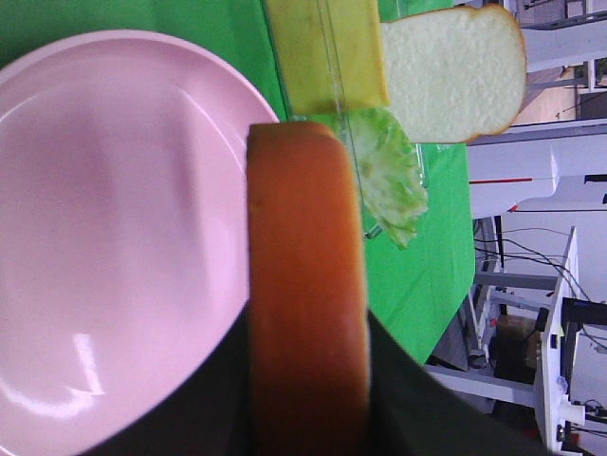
i need the depth for point (177, 218)
In centimetres, please. Reply in plain English. Point (177, 218) lies at roughly 24.3 cm from the camera.
From this vantage point, how far off is point (58, 420) in centimetres? Reply in plain English. The photo places point (58, 420) at a depth of 18.7 cm.
Checking: how far is point (368, 24) from my camera right now in centimetres? Reply in plain English. Measured from the camera, point (368, 24) is 27.7 cm away.
Say the depth of point (421, 407). In centimetres, please. Reply in plain English. Measured from the camera, point (421, 407) is 7.1 cm away.
Point (81, 328) closer than 13 cm to the lens? No.
For point (192, 209) and point (351, 60), which is farther from the camera? Reply in plain English. Measured from the camera, the farther of point (192, 209) and point (351, 60) is point (351, 60).
